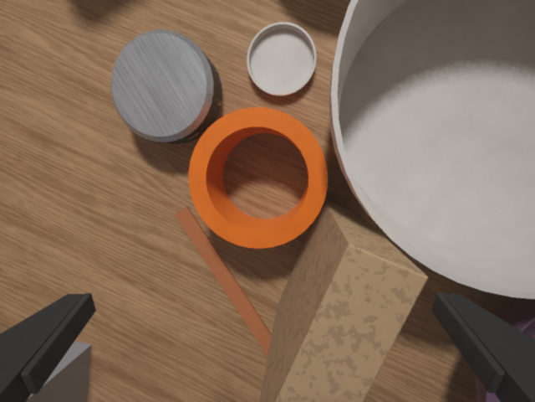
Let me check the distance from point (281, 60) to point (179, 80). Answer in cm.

Roughly 8.5 cm

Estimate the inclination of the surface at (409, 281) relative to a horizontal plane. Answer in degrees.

Roughly 0°

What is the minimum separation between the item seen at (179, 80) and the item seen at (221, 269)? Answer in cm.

Roughly 5.6 cm

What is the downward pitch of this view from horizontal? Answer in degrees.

Roughly 80°

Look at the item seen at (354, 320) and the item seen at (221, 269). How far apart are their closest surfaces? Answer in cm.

Roughly 1.9 cm

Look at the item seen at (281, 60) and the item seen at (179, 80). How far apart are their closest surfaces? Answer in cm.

Roughly 2.5 cm

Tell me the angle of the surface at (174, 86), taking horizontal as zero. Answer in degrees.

Roughly 0°

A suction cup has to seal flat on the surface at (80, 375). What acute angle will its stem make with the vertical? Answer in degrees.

Roughly 90°

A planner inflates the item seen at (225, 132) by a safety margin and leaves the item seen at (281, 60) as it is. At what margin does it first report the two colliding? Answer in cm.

Roughly 1.7 cm

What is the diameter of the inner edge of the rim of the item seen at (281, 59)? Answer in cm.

Roughly 5.3 cm

